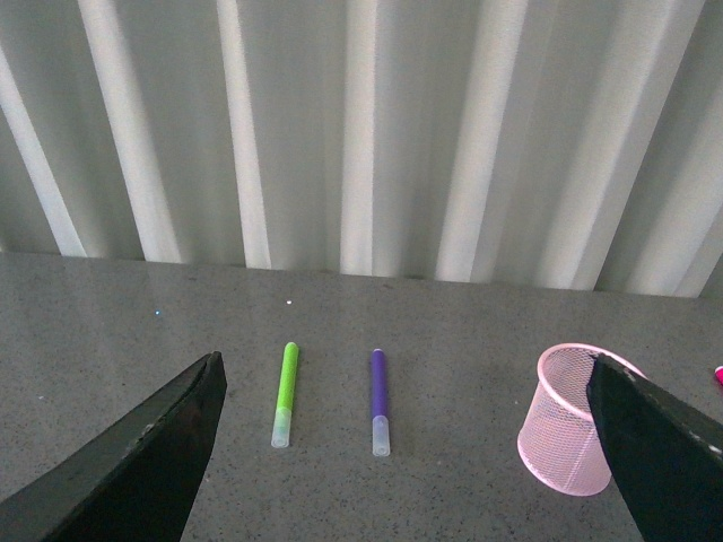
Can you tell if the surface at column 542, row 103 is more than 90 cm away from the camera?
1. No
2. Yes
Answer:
1
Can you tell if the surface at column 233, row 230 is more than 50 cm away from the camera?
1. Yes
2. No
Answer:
1
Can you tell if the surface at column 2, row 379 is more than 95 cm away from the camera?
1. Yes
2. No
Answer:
2
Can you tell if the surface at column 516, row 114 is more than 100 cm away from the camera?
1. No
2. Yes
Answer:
1
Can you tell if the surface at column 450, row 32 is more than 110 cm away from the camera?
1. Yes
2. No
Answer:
2
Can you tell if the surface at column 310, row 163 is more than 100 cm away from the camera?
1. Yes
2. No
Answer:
2
